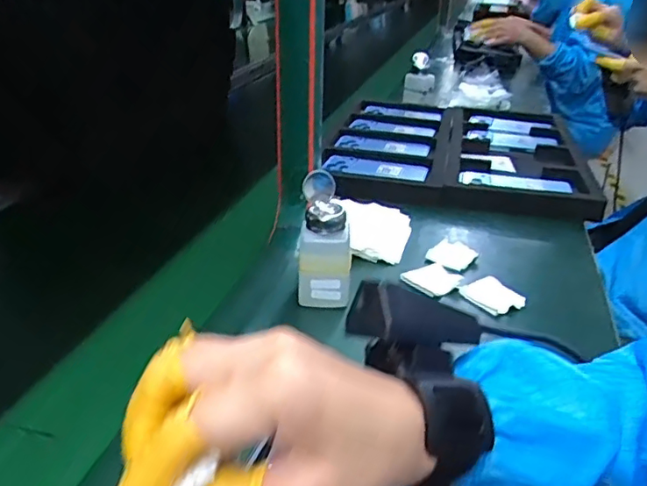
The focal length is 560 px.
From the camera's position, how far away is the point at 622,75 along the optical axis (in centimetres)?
81.8

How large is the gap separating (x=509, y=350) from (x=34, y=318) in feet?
4.121

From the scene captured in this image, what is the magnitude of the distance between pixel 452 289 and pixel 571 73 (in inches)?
44.32

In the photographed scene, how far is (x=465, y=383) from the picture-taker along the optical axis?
0.262 m

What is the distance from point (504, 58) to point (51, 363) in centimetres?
140.4

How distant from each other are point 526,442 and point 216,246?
50.5cm

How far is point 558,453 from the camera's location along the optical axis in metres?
0.262

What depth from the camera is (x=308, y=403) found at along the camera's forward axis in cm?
21.5

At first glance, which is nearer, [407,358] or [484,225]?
[407,358]

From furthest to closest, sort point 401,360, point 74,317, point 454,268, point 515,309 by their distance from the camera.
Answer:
1. point 74,317
2. point 454,268
3. point 515,309
4. point 401,360

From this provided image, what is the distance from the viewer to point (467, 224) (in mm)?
761

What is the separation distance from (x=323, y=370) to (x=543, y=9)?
2.282m

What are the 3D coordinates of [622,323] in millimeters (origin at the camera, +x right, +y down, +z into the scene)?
(482, 130, 910)

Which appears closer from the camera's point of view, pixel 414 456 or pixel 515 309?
pixel 414 456

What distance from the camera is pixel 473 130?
1034 mm

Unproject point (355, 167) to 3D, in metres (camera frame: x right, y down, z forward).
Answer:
(0.050, -0.117, 0.878)

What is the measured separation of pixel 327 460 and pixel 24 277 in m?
1.218

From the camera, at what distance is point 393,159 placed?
0.916 m

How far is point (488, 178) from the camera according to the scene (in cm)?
83.2

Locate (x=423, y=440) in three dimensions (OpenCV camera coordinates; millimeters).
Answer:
(43, 85, 241)

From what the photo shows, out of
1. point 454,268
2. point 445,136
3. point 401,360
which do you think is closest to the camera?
point 401,360

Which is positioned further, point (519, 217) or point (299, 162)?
point (519, 217)

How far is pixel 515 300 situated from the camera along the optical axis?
1.911 feet
